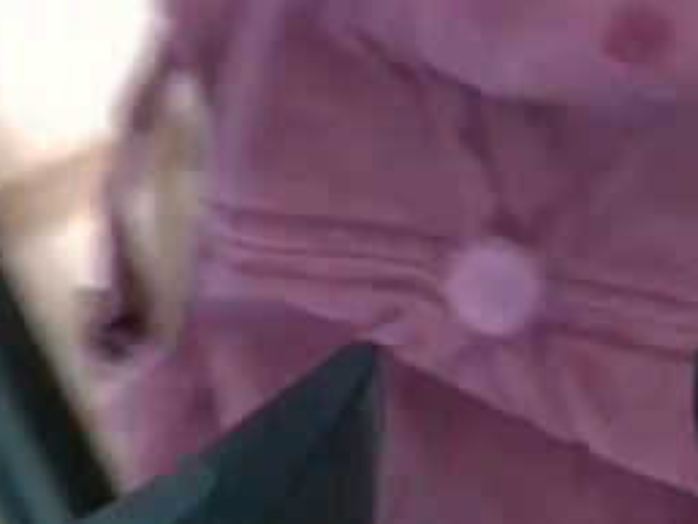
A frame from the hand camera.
Quick one: depth of the top button at 492,267 in cm? Just the number.
=> 14.6
Hey, how wide's the top button at 492,267 in cm? Just the number.
=> 1.6
